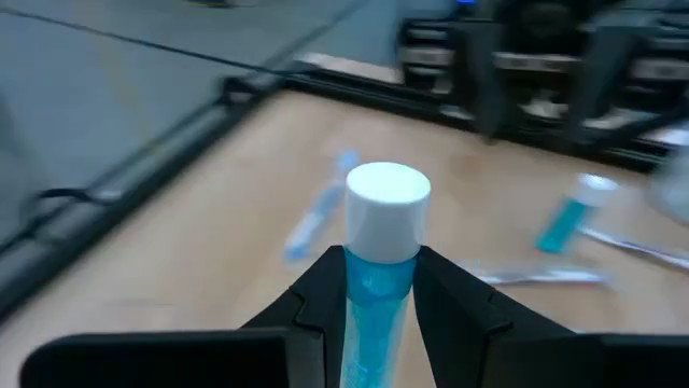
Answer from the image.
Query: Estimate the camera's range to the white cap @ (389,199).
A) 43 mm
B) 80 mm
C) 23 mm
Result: B
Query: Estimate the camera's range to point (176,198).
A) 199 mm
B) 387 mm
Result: B
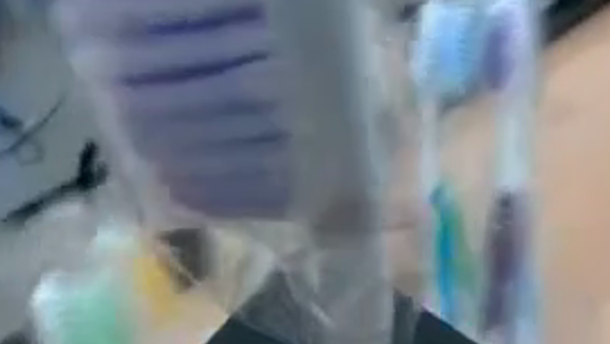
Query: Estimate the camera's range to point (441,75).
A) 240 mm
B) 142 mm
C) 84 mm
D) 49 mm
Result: A
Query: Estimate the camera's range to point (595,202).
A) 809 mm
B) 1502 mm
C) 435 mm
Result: C
